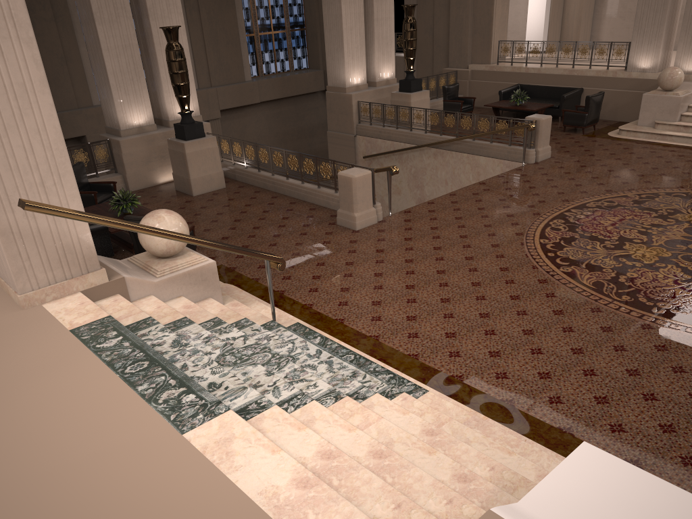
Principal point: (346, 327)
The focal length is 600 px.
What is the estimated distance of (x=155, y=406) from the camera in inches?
144

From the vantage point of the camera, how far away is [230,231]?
922cm

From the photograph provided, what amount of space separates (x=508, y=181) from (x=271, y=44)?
543 inches

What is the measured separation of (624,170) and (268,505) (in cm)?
1030

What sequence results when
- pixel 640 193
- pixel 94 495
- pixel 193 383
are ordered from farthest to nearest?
pixel 640 193
pixel 193 383
pixel 94 495

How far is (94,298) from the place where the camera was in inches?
211

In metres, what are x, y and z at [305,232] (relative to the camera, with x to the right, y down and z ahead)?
(-0.61, -1.43, 8.98)

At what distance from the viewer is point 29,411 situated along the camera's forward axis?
3.70m

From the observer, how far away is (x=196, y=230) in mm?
9370

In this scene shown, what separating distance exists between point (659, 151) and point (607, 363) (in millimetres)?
8306

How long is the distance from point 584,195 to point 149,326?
7637mm

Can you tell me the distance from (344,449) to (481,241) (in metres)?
5.37

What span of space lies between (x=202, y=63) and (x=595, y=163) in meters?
13.1

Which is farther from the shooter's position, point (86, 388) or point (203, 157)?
point (203, 157)

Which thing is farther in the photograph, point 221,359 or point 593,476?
point 221,359

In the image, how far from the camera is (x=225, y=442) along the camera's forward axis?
333cm

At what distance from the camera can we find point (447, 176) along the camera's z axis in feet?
43.2

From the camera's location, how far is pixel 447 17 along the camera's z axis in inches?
681

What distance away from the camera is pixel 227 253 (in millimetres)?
8419

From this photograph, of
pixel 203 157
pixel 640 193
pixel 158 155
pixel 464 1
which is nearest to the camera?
pixel 640 193

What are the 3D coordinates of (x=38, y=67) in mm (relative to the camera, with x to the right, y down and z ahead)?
(-2316, -1960, 4489)

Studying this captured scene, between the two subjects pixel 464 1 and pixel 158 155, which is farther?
pixel 464 1

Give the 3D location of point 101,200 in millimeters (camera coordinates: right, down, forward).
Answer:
(-4134, -2157, 10075)
